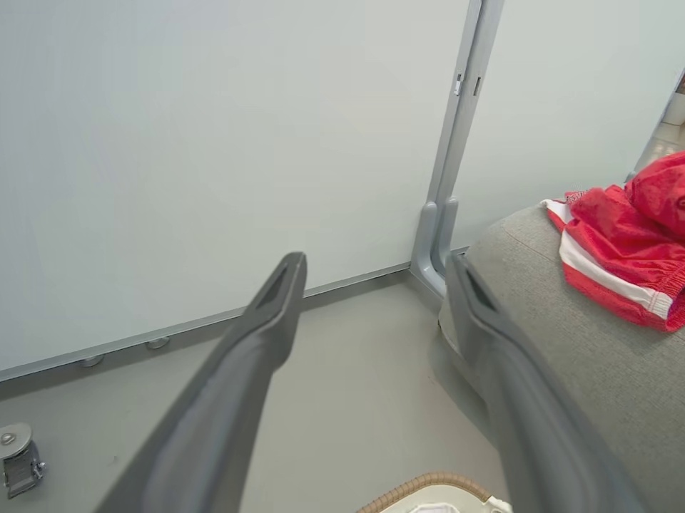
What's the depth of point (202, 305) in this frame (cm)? 58.0cm
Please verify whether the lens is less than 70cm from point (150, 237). Yes
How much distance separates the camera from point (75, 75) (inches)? 13.7in
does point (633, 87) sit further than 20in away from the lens Yes
